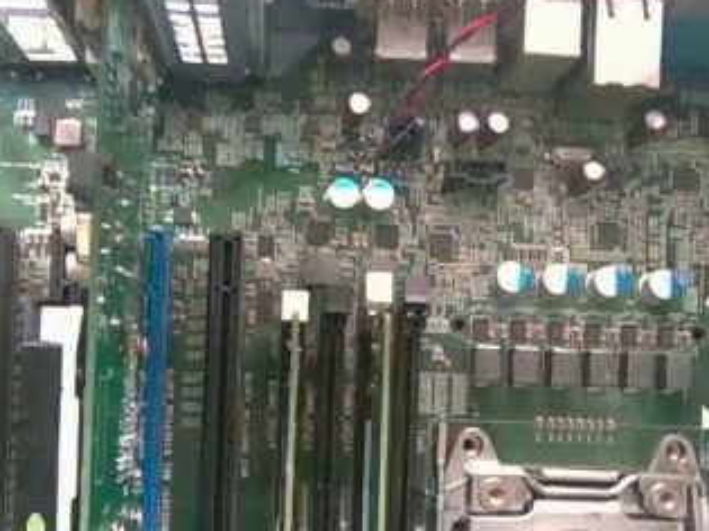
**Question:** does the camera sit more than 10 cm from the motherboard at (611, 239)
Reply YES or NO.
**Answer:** YES.

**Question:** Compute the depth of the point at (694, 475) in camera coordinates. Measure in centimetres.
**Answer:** 24.2 cm.

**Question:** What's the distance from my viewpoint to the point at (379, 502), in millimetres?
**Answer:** 232 mm.

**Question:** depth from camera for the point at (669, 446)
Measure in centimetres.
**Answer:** 24.4 cm.

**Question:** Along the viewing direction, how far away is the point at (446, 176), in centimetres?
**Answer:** 24.8 cm.

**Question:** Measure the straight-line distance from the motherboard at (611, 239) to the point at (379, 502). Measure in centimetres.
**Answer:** 9.6 cm.

